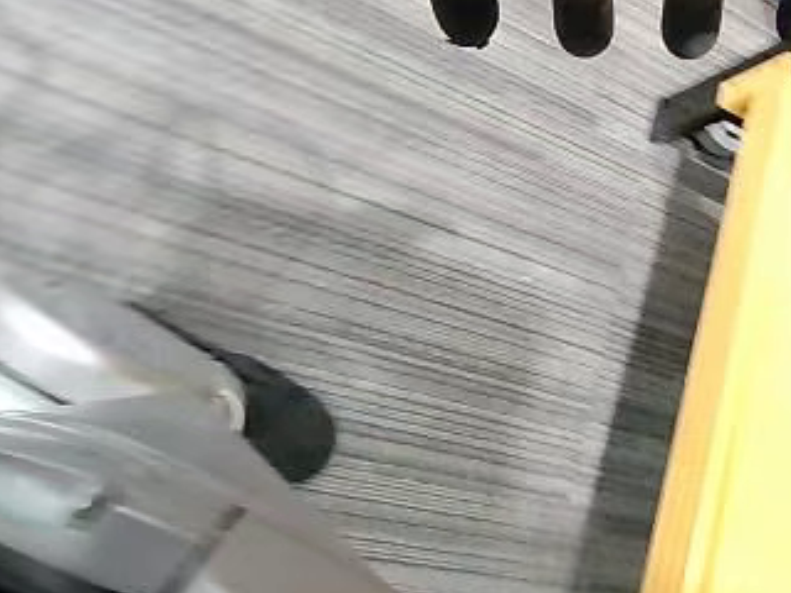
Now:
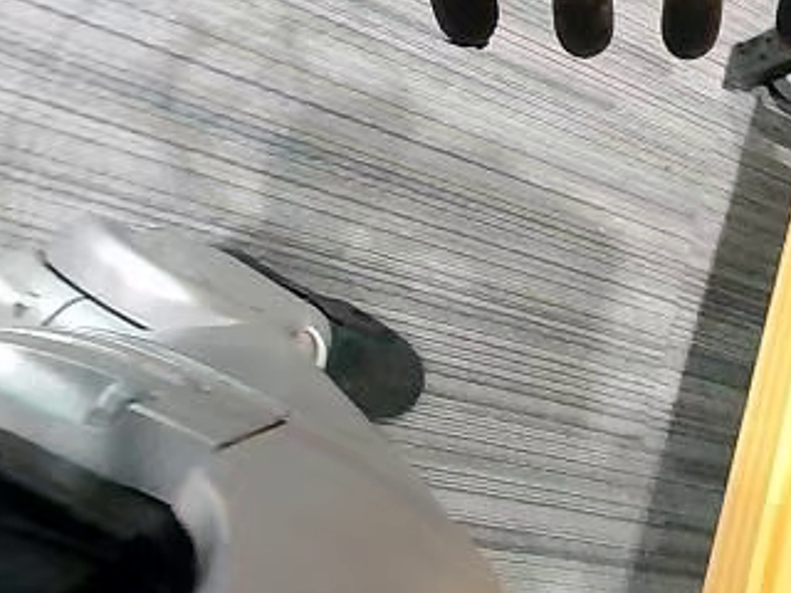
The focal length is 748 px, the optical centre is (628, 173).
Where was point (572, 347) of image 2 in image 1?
[495, 401]
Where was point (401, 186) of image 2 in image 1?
[319, 236]
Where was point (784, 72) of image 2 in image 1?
[706, 125]
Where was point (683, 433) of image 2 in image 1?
[610, 489]
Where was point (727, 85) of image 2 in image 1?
[652, 137]
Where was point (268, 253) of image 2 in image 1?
[170, 306]
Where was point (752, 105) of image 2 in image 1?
[676, 156]
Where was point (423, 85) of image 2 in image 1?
[346, 133]
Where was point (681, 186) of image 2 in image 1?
[607, 236]
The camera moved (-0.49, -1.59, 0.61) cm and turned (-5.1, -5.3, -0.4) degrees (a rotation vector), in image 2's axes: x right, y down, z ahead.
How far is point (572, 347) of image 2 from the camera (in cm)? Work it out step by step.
Match in image 1: (495, 401)
Lens distortion: small
Corrected for the turn = (495, 401) rotated by (5.1, 5.3, 0.4) degrees = (566, 327)
Disparity in y = 327 - 347 = -20 px
Pixels from centre = 327 - 173 = 154 px
Depth = (focal length * move down - pixels from centre * move ahead) / disparity = (748 * (-1.59) - 154 * 0.61) / (-20) = (-1189.32 - 93.94) / (-20) = -1283.26 / (-20) = 64.2 cm
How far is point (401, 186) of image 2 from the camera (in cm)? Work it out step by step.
Match in image 1: (319, 236)
Lens distortion: small
Corrected for the turn = (319, 236) rotated by (5.1, 5.3, 0.4) degrees = (398, 166)
Disparity in y = 166 - 186 = -20 px
Pixels from centre = 166 - 173 = -7 px
Depth = (focal length * move down - pixels from centre * move ahead) / disparity = (748 * (-1.59) - (-7) * 0.61) / (-20) = (-1189.32 - (-4.27)) / (-20) = -1185.05 / (-20) = 59.3 cm
